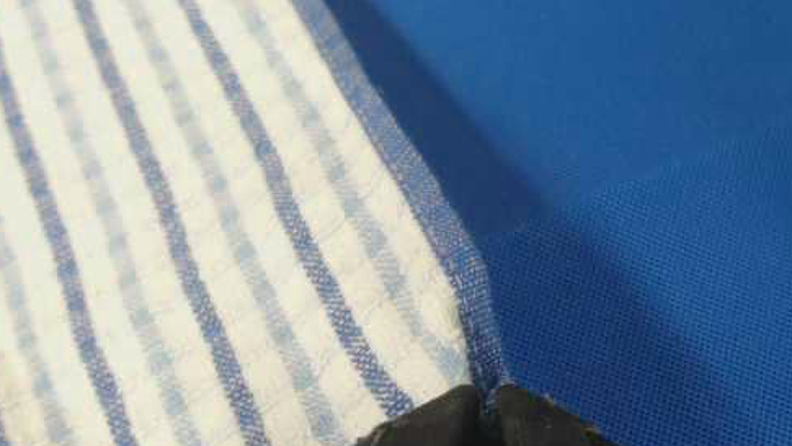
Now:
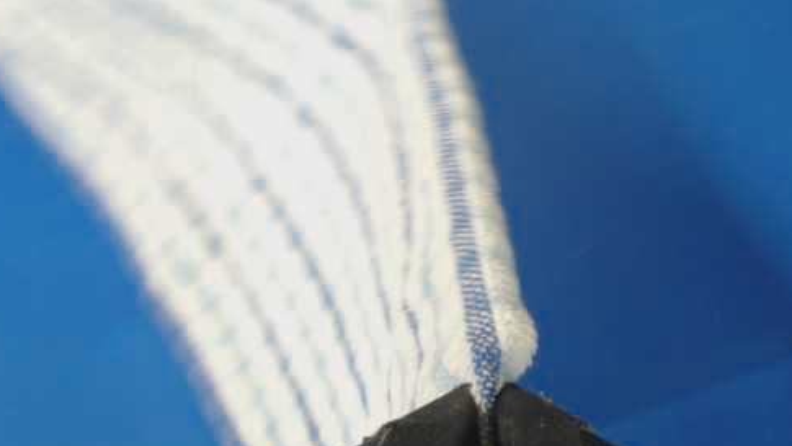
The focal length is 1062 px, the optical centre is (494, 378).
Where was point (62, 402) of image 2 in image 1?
out of view
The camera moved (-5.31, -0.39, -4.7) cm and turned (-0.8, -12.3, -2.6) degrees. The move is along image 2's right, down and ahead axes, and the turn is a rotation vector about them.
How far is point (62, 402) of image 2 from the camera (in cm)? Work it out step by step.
Same point in image 1: out of view, so can't triangulate
Estimated depth ≈ 31.8 cm
